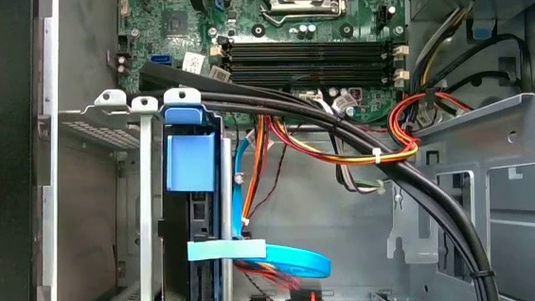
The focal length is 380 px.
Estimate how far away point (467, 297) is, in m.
0.233
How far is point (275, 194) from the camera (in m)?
0.329
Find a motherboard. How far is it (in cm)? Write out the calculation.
Location: (304, 26)
Endpoints: (119, 40), (403, 40)
Span in the image = 403 - 119 = 284 px
Actual span ≈ 23.8 cm
Depth = focal length · actual span / span in the image = 380 · 23.8 / 284 = 31.8 cm
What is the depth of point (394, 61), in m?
0.299
